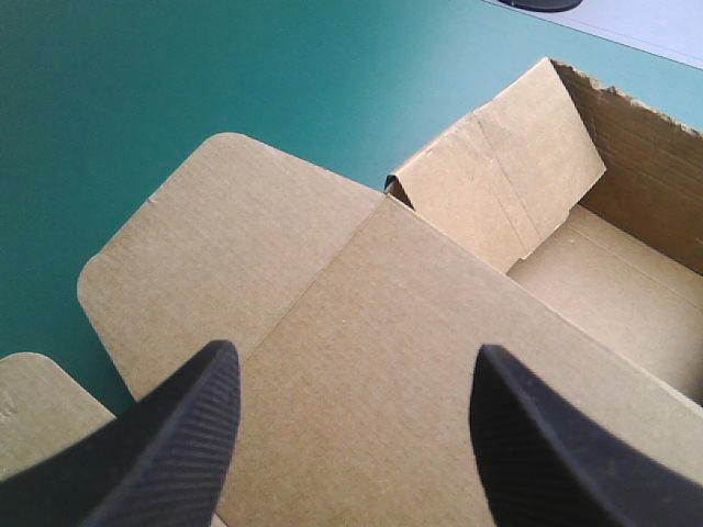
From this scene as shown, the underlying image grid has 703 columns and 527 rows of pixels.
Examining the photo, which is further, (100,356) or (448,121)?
(448,121)

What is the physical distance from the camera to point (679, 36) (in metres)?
0.647

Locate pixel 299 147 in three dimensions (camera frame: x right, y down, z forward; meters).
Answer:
(-0.044, -0.078, 0.465)

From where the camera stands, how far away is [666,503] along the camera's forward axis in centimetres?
6.5

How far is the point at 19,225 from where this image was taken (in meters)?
0.382

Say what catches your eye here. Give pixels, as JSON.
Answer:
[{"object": "lid panel", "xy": [363, 329]}]

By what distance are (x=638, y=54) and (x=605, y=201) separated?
10.93 inches

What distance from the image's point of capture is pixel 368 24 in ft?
1.956

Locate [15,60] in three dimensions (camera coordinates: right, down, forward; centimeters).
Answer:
(-30.0, -15.9, 49.1)

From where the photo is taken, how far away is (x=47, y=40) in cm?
51.5

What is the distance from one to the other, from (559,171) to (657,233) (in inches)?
4.14

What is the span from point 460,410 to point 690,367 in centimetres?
21.9

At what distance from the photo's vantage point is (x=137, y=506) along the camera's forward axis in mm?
68

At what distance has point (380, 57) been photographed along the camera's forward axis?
1.840ft

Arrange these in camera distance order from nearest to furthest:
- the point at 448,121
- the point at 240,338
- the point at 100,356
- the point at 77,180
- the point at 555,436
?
the point at 555,436 < the point at 240,338 < the point at 100,356 < the point at 77,180 < the point at 448,121

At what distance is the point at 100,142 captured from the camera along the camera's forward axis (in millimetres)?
441

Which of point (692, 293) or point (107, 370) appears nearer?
point (107, 370)
